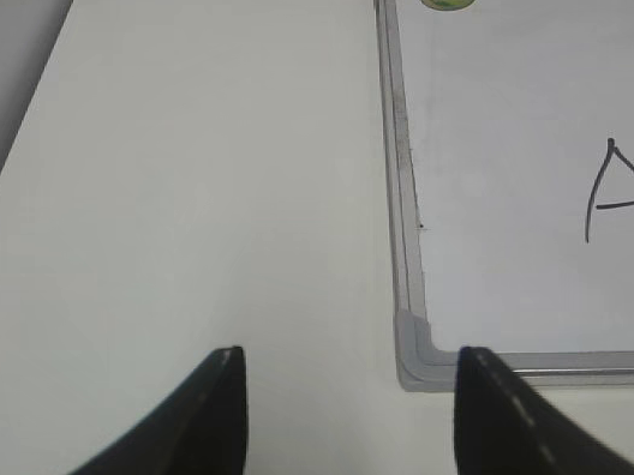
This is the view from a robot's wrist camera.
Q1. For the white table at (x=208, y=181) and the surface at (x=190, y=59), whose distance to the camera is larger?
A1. the surface at (x=190, y=59)

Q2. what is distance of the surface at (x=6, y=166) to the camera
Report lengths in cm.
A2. 50.3 centimetres

